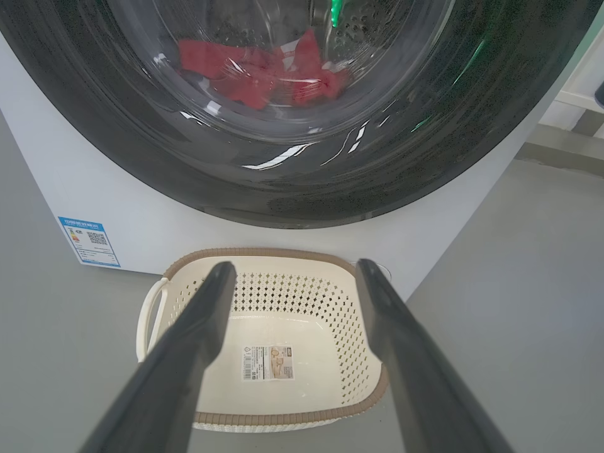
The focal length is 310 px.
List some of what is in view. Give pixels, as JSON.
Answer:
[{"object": "red clothes", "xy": [257, 72]}]

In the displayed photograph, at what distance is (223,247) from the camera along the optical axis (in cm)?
46.8

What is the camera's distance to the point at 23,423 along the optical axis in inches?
14.33

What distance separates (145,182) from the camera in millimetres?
337

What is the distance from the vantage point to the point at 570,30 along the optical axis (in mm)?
207

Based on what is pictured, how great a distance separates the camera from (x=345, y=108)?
0.331 metres

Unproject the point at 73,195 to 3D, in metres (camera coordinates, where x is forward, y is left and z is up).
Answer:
(0.401, 0.311, 0.042)

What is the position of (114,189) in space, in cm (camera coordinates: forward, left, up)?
(39.2, 24.7, 4.9)

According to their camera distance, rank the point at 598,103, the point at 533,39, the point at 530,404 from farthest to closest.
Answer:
1. the point at 598,103
2. the point at 530,404
3. the point at 533,39

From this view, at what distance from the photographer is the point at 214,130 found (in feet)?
1.071

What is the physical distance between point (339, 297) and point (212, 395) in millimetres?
228

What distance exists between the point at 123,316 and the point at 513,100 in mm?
575

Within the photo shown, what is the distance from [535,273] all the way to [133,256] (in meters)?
0.849

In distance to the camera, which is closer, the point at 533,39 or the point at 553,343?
the point at 533,39

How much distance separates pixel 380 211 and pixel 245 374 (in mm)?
309

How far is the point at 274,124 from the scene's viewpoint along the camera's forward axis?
0.351m

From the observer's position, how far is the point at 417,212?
1.320 feet

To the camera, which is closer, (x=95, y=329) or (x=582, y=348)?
(x=95, y=329)
